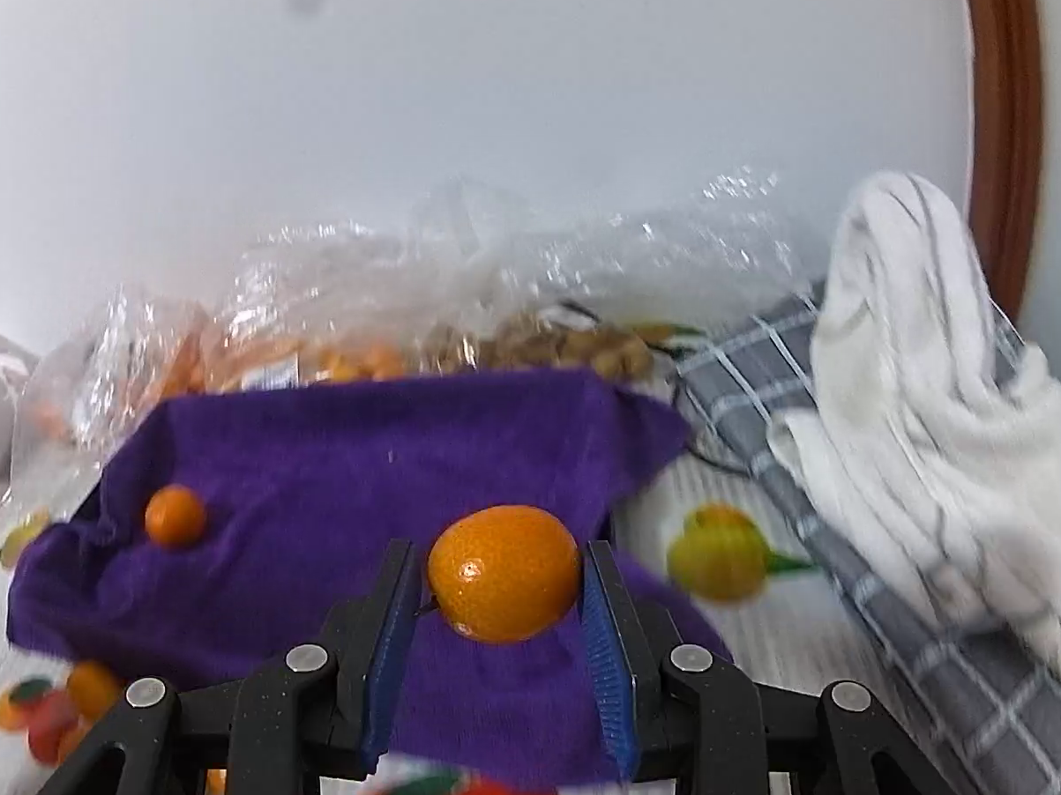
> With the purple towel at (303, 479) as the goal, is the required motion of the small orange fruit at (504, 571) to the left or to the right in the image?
Left.
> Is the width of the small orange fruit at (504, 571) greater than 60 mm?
No.
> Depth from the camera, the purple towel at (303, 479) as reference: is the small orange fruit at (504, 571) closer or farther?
Closer.
